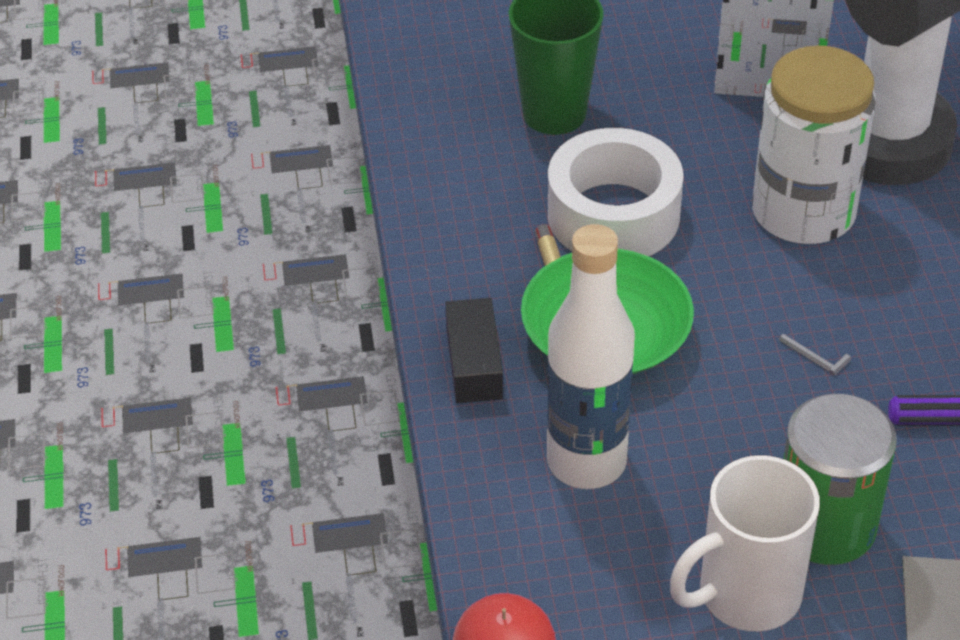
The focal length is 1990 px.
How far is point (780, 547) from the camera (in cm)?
131.7
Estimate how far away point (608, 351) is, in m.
1.37
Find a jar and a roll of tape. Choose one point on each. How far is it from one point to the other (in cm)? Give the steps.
Jar: at (813, 144), depth ≈ 155.5 cm
Roll of tape: at (622, 167), depth ≈ 167.9 cm
Offset across the image ≈ 14.0 cm
Depth offset = 167.9 - 155.5 = 12.4 cm
Distance = √(offset across the image² + depth offset²) = √(14.0² + 12.4²) = 18.7 cm
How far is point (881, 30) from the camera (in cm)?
158.6
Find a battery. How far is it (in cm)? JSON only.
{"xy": [546, 244], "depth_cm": 162.7}
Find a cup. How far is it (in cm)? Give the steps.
Pixel: (555, 64)
Opposite edges: (516, 67), (594, 67)
Size in pixels = 594 - 516 = 78 px
Physical size ≈ 6.6 cm
Distance = focal length · physical size / size in pixels = 1990 · 6.6 / 78 = 168.4 cm
